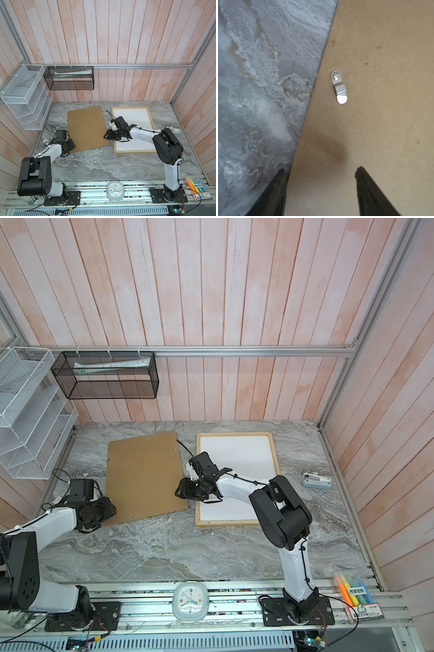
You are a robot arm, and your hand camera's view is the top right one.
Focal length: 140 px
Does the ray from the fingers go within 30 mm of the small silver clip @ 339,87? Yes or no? no
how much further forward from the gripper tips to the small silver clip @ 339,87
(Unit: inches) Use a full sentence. Depth-wise, along the approach, the small silver clip @ 339,87 lies in front of the fingers by 1.3 in.
